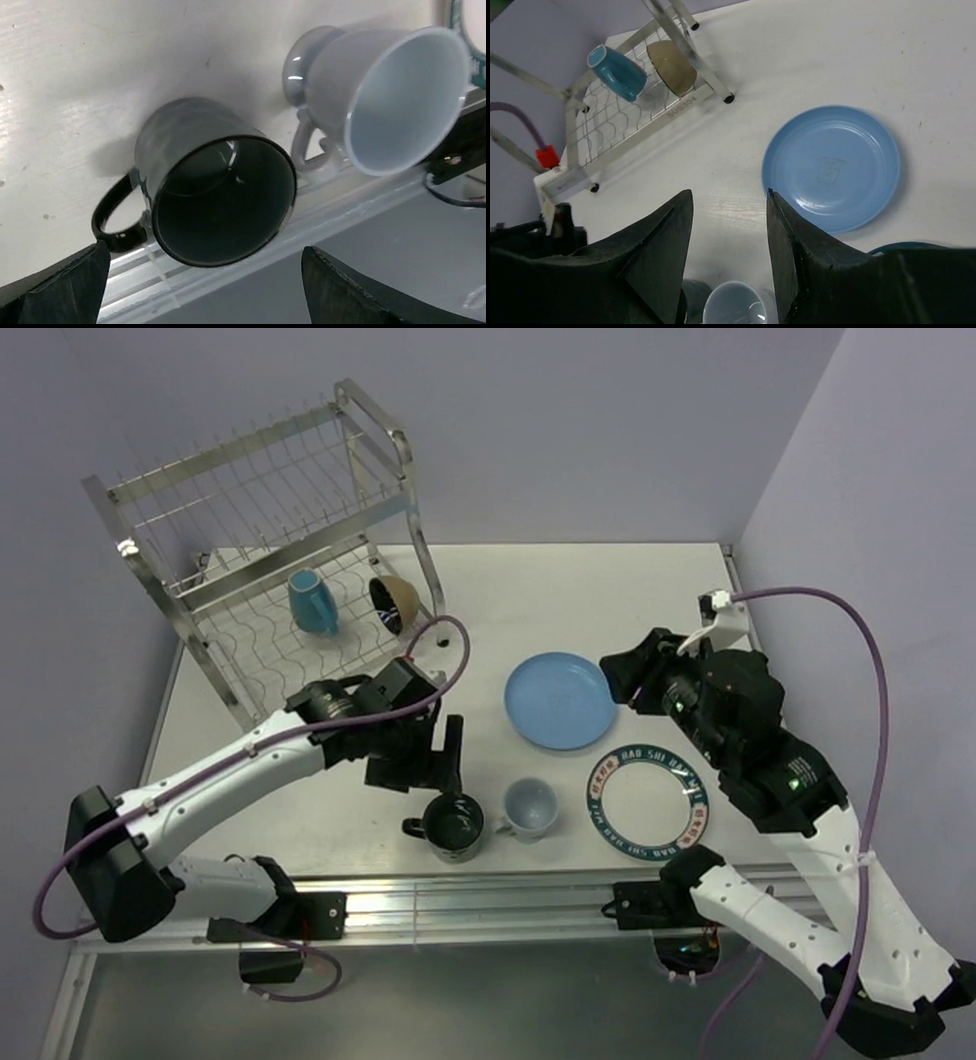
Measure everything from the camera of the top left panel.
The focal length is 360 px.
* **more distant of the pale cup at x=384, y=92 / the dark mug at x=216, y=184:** dark mug
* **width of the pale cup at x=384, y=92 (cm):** 11.8
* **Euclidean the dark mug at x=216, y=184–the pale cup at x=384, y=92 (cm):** 13.6
